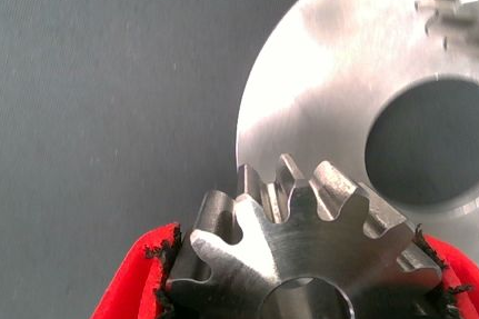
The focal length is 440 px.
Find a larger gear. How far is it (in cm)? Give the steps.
Position in the image: (303, 276)
Edges: (170, 278), (439, 278)
Size in the image = 439 - 170 = 269 px
Physical size ≈ 4.6 cm
Depth = focal length * physical size / size in the image = 440 * 4.6 / 269 = 7.5 cm
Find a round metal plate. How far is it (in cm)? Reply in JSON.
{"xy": [348, 50], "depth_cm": 13.9}
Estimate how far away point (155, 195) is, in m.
0.161
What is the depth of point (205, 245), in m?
0.073
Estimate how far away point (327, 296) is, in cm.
7.7
